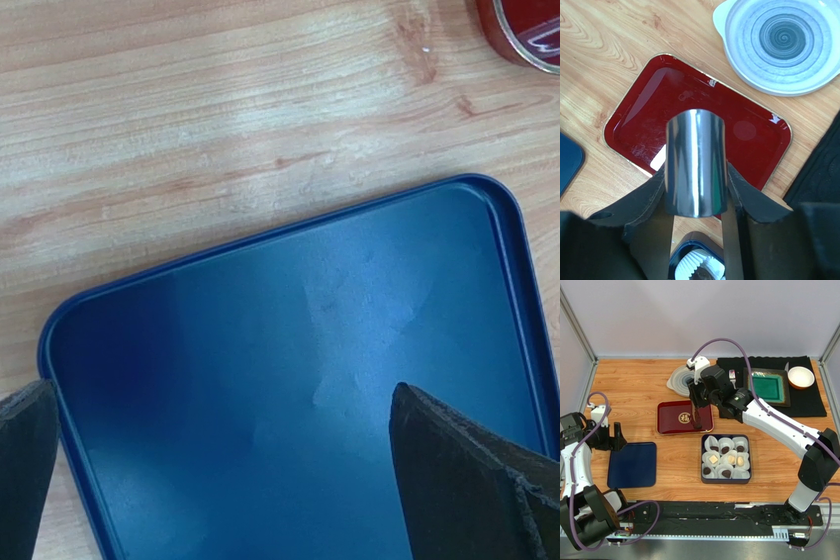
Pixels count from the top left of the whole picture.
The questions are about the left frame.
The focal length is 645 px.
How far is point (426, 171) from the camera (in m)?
0.245
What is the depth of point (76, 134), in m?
0.219
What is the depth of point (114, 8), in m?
0.216
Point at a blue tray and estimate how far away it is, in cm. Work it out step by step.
Pixel: (297, 465)
Edge pixels: (91, 525), (558, 386)
Size in the image = sqrt((558 - 91)^2 + (525 - 386)^2) = 487 px
Actual size: about 19.3 cm
Depth = focal length * actual size / size in the image = 645 * 19.3 / 487 = 25.6 cm
